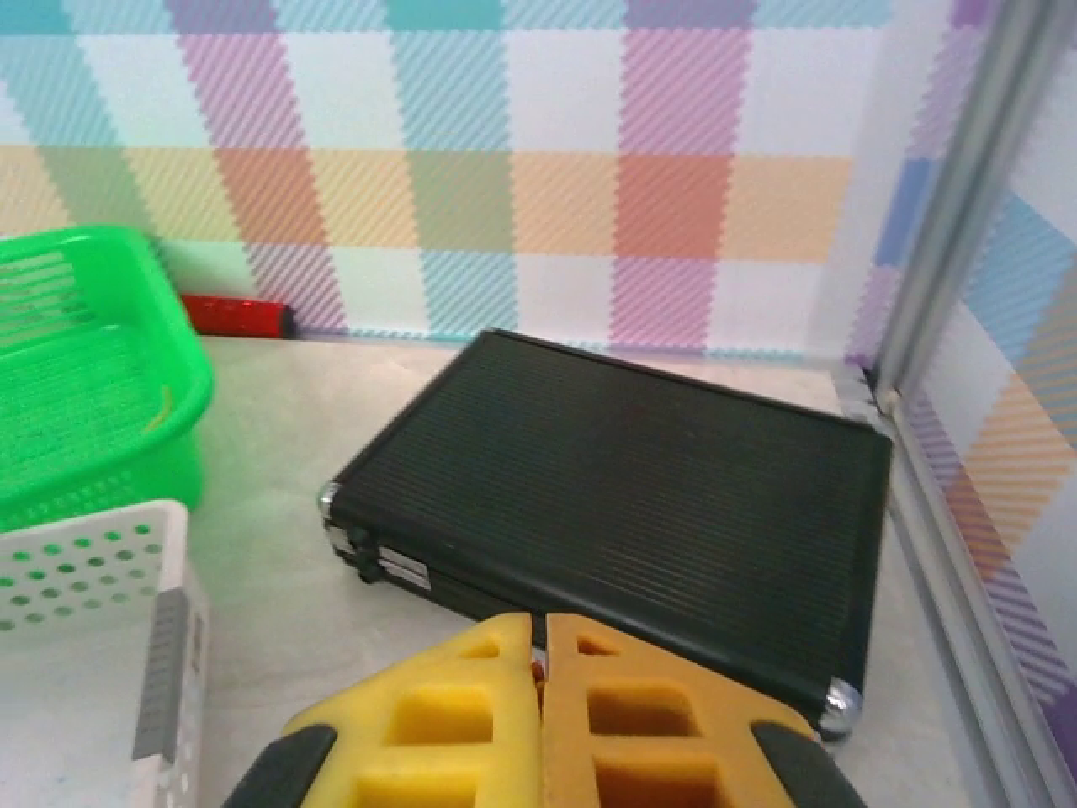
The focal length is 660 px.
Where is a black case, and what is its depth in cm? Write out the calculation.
Position in the image: (700, 517)
Edges: (381, 433), (874, 583)
Apparent size = sqrt((874 - 381)^2 + (583 - 433)^2) = 515 px
Actual size ≈ 29.1 cm
Depth = focal length * actual size / apparent size = 660 * 29.1 / 515 = 37.3 cm
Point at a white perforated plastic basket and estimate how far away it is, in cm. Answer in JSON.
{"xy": [103, 601], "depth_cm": 36.8}
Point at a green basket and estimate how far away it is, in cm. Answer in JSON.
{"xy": [106, 377], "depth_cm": 58.3}
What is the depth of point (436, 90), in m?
0.512
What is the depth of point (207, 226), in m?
0.618
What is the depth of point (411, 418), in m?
0.433
